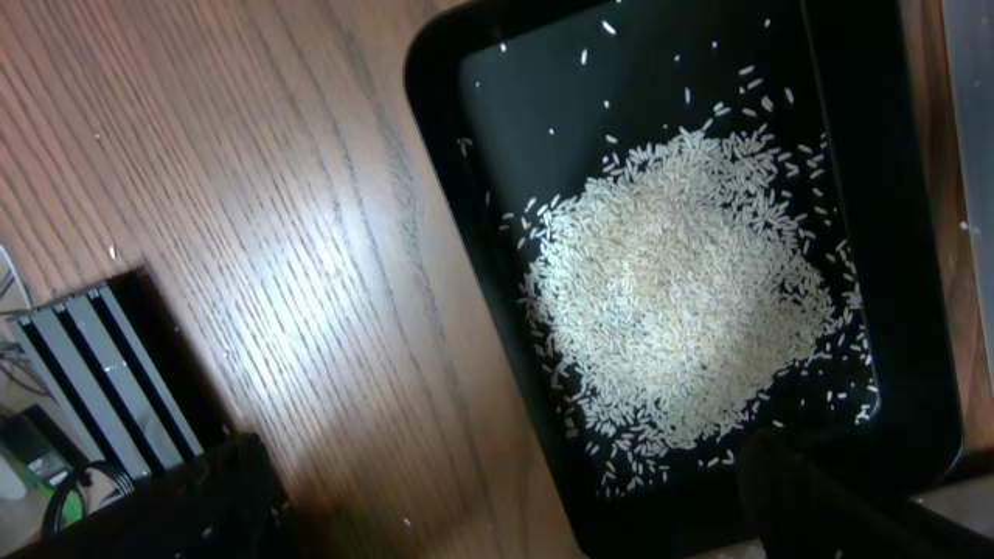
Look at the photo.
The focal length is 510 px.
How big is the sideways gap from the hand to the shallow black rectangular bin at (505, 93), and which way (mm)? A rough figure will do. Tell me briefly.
3 mm right, more or less.
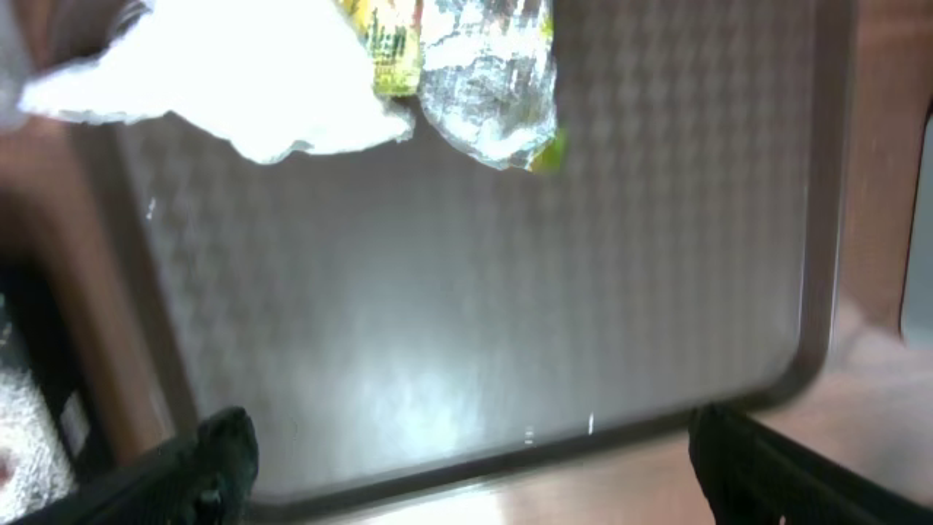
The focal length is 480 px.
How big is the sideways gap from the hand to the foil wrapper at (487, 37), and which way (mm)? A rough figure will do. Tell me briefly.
9 mm right, more or less.
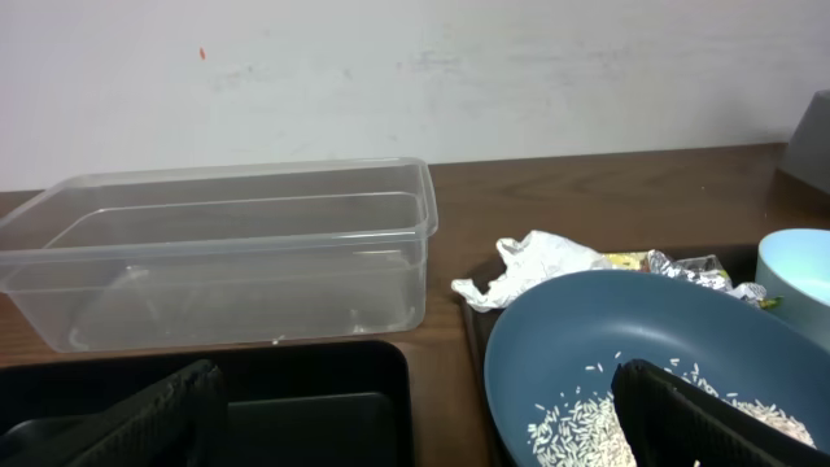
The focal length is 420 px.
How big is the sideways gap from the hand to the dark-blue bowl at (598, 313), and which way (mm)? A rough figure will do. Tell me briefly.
133 mm right, more or less.
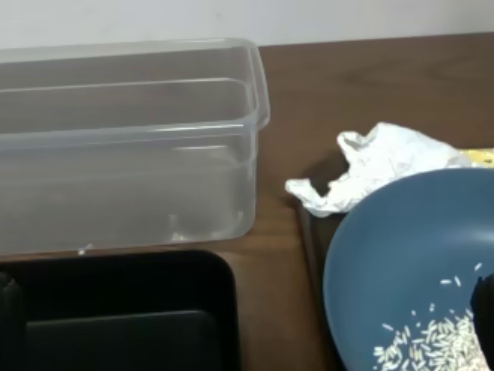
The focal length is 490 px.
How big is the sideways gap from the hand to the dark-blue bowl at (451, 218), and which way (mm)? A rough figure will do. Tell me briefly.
130 mm right, more or less.
